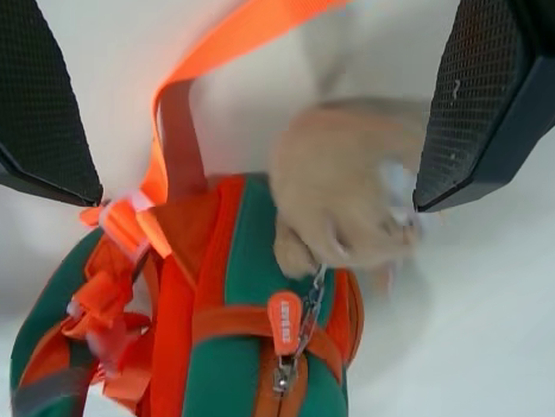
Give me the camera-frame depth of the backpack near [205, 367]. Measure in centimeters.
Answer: 19.7 cm.
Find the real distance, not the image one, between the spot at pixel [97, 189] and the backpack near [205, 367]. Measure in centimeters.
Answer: 11.4 cm.
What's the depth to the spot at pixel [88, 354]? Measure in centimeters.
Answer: 23.5 cm.
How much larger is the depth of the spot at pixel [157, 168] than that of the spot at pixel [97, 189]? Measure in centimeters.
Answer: 15.5 cm.
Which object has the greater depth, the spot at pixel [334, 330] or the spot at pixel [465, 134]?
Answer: The spot at pixel [334, 330].
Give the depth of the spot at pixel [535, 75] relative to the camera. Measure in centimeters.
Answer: 5.8 cm.
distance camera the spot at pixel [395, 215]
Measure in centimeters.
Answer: 17.8 cm.
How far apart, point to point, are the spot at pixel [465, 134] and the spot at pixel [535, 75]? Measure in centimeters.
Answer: 1.7 cm.
